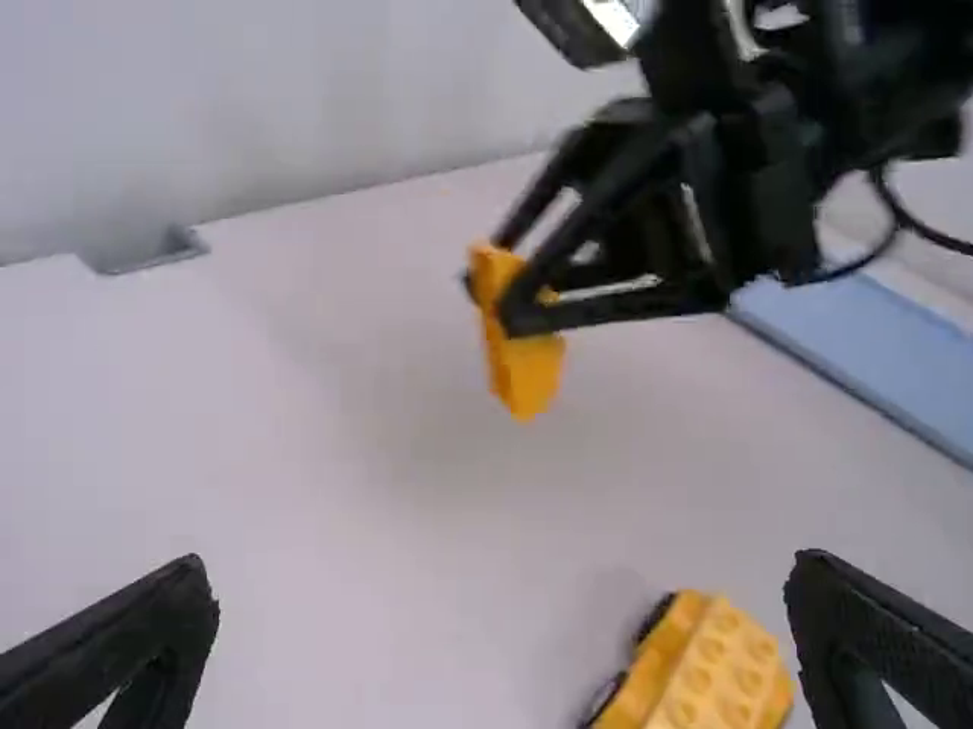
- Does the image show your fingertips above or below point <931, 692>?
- Above.
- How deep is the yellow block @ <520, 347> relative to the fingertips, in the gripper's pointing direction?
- 12.4 cm.
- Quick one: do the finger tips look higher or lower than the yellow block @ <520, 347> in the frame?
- Lower.
